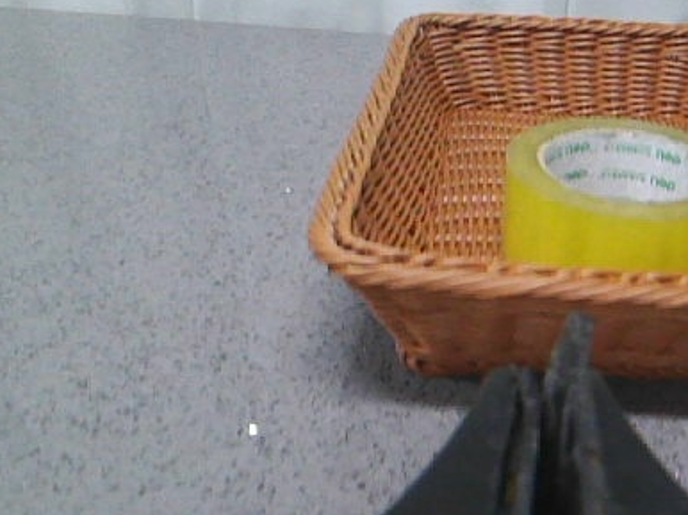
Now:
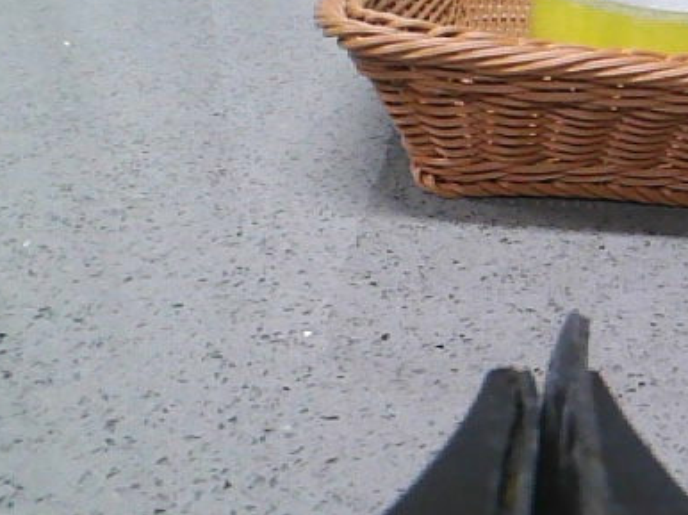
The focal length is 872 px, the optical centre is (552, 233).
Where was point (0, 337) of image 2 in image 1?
out of view
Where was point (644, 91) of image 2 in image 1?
[602, 307]
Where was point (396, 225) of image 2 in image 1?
[382, 412]
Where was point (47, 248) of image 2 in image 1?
[68, 459]
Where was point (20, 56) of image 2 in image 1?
[33, 218]
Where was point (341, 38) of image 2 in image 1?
[330, 265]
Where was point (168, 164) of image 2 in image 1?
[174, 349]
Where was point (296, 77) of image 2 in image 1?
[291, 231]
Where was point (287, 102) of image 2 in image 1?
[283, 264]
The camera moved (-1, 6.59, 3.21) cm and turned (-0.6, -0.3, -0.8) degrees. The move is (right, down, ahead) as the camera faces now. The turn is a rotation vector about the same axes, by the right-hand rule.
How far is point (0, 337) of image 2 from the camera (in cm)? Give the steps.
Same point in image 1: out of view, so can't triangulate
Estimated depth: about 22.8 cm
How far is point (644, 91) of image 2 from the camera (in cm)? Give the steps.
Same point in image 1: (602, 307)
Lens distortion: small
Without the rotation = (602, 307) rotated by (0.6, 0.3, 0.8) degrees = (606, 299)
Disparity in y = 299 - 91 = 208 px
Pixels from centre = 299 - 233 = 66 px
Depth = (focal length * move down - pixels from centre * move ahead) / disparity = (872 * 6.59 - 66 * 3.21) / 208 = (5746.48 - 211.86) / 208 = 5534.62 / 208 = 26.6 cm
